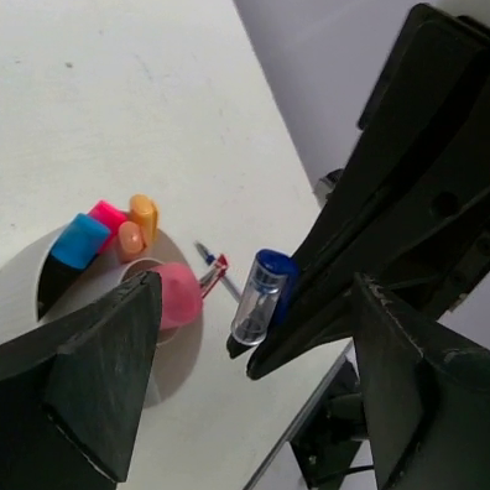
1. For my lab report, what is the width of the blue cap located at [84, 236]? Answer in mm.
Somewhere near 36 millimetres.
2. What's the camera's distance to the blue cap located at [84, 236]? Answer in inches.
It's 12.7 inches away.
